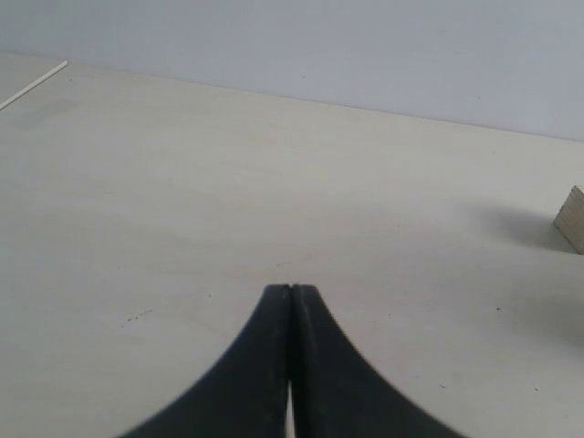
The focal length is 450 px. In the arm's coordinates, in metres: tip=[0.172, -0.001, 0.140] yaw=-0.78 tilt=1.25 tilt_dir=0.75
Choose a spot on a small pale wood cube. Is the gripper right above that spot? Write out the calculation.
Small pale wood cube: pixel (568, 221)
Spot straight below the gripper: below the image
Gap right in the image ≈ 0.306 m
Gap up in the image ≈ 0.273 m
Image right, in the arm's axes = (cos(yaw), sin(yaw)) = (cos(-0.78), sin(-0.78)) = (0.711, -0.703)
Image up, in the arm's axes = (-sin(yaw), cos(yaw)) = (0.703, 0.711)
Move = gap right · image right + gap up · image up = 0.306 · (0.711, -0.703) + 0.273 · (0.703, 0.711) = (0.409, -0.021) m
Goal = tip + move = (0.172, -0.001) + (0.409, -0.021) = (0.581, -0.022) m
Length of the move = √(0.409² + (-0.021)²) = 0.410 m
Lined up (within 0.02 m)? 0.410 ≥ 0.02, so no
